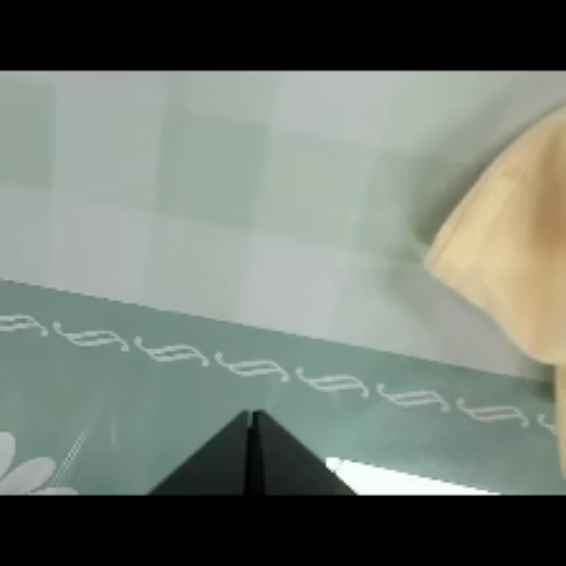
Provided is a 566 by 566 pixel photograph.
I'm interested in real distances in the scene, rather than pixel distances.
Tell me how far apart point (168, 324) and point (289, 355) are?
0.059 m

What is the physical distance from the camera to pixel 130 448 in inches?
11.67

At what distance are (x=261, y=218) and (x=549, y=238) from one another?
0.121 m

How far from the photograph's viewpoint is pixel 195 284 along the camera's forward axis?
26.3 centimetres

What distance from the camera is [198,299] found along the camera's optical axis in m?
0.266

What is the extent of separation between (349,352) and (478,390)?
0.064 meters

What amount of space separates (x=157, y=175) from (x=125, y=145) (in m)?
0.018

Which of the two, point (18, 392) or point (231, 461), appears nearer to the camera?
point (231, 461)

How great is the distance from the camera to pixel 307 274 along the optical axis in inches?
10.15

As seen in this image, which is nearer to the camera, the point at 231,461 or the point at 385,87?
the point at 231,461

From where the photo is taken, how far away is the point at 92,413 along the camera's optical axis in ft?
0.957

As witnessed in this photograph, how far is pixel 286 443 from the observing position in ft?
0.537

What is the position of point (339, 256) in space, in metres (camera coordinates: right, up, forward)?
(0.041, 0.025, 0.254)

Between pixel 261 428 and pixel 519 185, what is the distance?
0.489 ft

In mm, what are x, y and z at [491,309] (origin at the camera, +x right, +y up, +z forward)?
(109, 2, 257)

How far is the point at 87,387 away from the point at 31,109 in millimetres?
130

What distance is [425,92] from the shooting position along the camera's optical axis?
0.225 m

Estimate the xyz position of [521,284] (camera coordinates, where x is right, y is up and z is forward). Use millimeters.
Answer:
(119, 13, 250)

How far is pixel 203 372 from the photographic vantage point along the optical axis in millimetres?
280

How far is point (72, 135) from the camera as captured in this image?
24.1 centimetres

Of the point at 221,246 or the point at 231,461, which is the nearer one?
the point at 231,461
